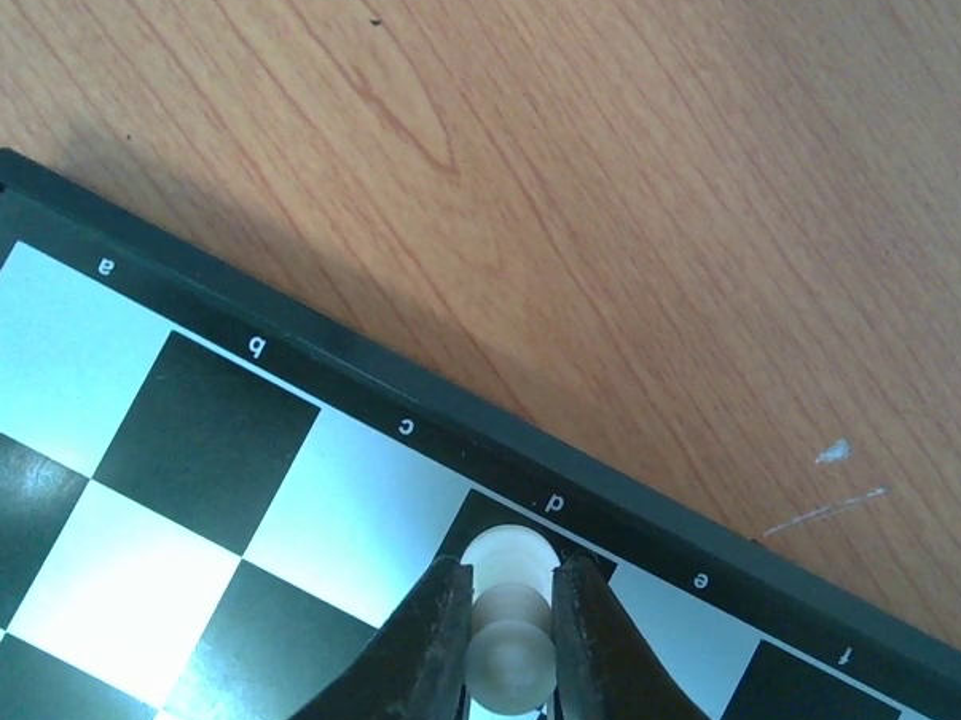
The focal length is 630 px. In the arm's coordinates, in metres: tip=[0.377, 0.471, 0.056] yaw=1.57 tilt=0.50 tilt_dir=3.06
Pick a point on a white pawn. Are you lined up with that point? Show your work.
White pawn: pixel (512, 653)
Where the gripper would land: (517, 591)
Gap right in the image: about -0.002 m
Gap up in the image: about -0.003 m
Image right, in the arm's axes = (cos(yaw), sin(yaw)) = (cos(1.57), sin(1.57)) = (0.001, 1.000)
Image up, in the arm's axes = (-sin(yaw), cos(yaw)) = (-1.000, 0.001)
Move = gap right * image right + gap up * image up = -0.002 * (0.001, 1.000) + (-0.003) * (-1.000, 0.001) = (0.003, -0.002) m
New position = tip + move = (0.377, 0.471) + (0.003, -0.002) = (0.380, 0.469) m
Distance to move = sqrt(0.003^2 + (-0.002)^2) = 0.004 m
Lined up (within 0.02 m)? 0.004 < 0.02, so yes
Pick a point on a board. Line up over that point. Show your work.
Board: pixel (231, 478)
Where the gripper would land: (517, 591)
Gap right in the image: about -0.053 m
Gap up in the image: about 0.014 m
Image right, in the arm's axes = (cos(yaw), sin(yaw)) = (cos(1.57), sin(1.57)) = (0.001, 1.000)
Image up, in the arm's axes = (-sin(yaw), cos(yaw)) = (-1.000, 0.001)
Move = gap right * image right + gap up * image up = -0.053 * (0.001, 1.000) + 0.014 * (-1.000, 0.001) = (-0.014, -0.053) m
New position = tip + move = (0.377, 0.471) + (-0.014, -0.053) = (0.363, 0.418) m
Distance to move = sqrt((-0.014)^2 + (-0.053)^2) = 0.055 m
Lined up to begin with (within 0.02 m)? 0.055 >= 0.02, so no
